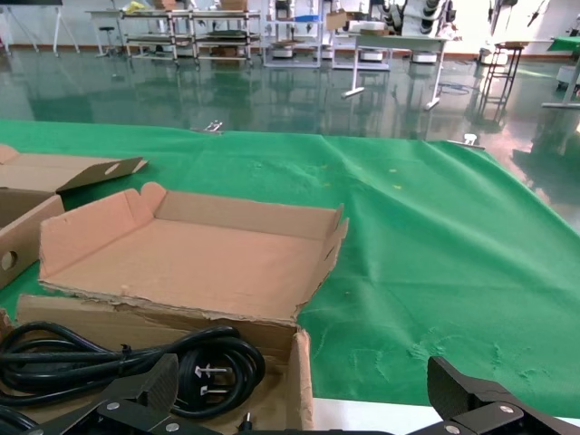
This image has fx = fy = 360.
1. Which of these is closer to the viewer: point (363, 376) or point (104, 95)?
(a) point (363, 376)
(b) point (104, 95)
a
2. Which of these is closer to the viewer: point (196, 377) or point (59, 43)?
(a) point (196, 377)
(b) point (59, 43)
a
3. Which of these is closer to the viewer: point (524, 36) or point (502, 119)?
(a) point (502, 119)
(b) point (524, 36)
a
4. Let me know the depth of point (164, 56).
(a) 865cm
(b) 269cm
(c) 483cm
c
5. How much is the distance from point (104, 95) to point (196, 377)?
(a) 249cm
(b) 395cm
b
6. What is the direct line distance between point (502, 119) and point (164, 56)?
(a) 220cm
(b) 422cm
b
